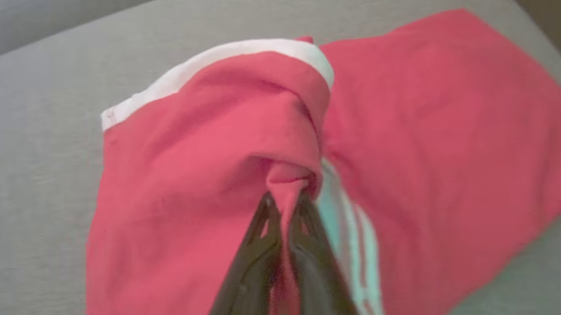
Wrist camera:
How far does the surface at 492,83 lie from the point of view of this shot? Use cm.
About 18.4 cm.
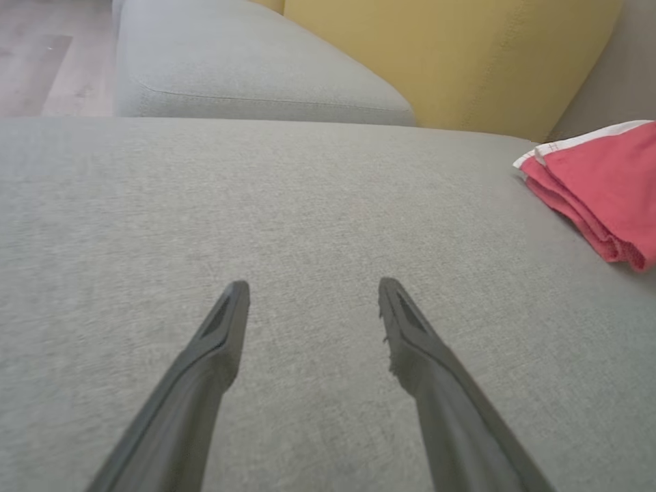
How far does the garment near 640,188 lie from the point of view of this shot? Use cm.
About 29.0 cm.
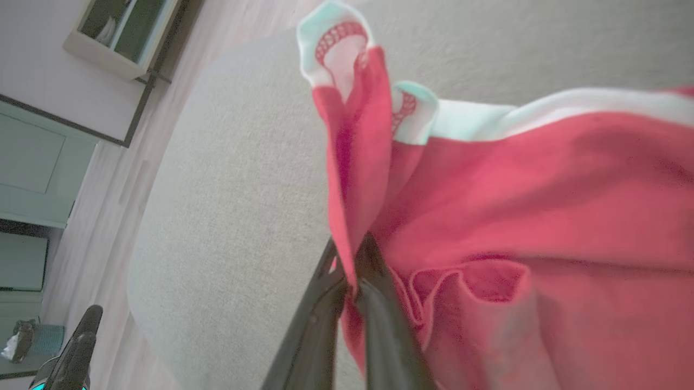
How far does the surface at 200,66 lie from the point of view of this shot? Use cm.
About 156.4 cm.
